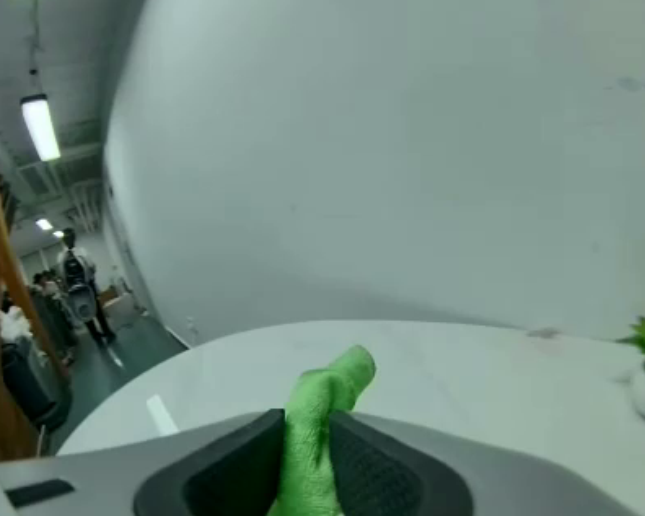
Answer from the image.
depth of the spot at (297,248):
55.6 centimetres
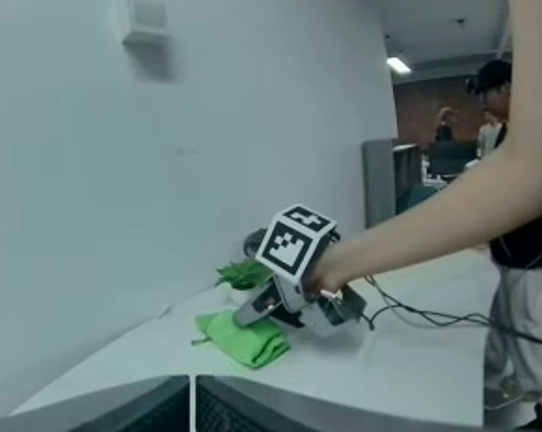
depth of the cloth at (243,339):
40.6 centimetres
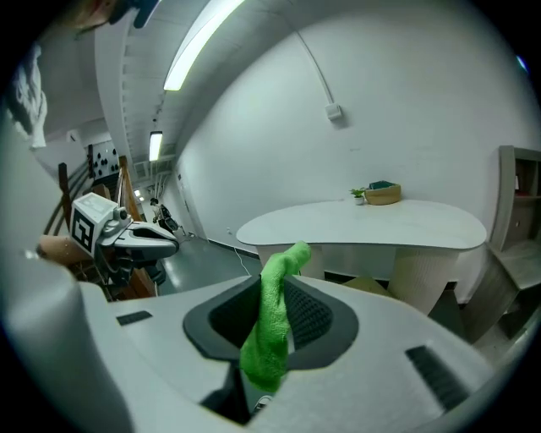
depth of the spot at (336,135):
69.6 centimetres
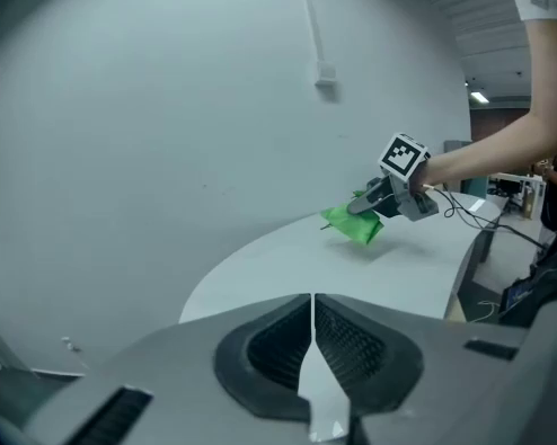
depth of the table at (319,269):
38.9 centimetres
